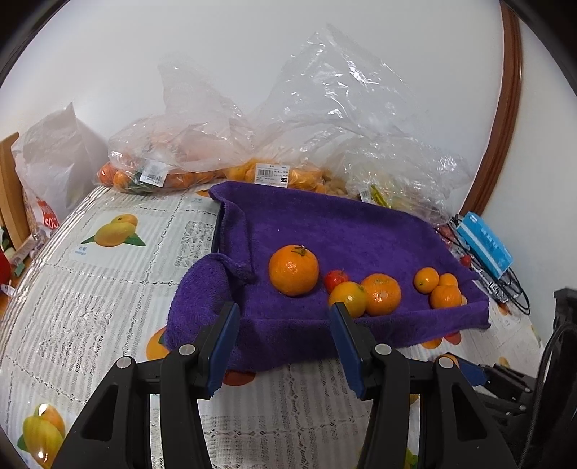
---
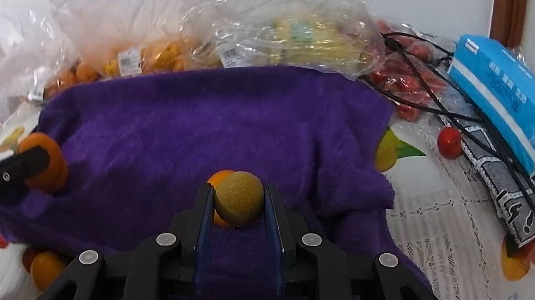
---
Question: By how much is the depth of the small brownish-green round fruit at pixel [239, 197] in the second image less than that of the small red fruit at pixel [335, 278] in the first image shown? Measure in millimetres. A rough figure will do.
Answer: 91 mm

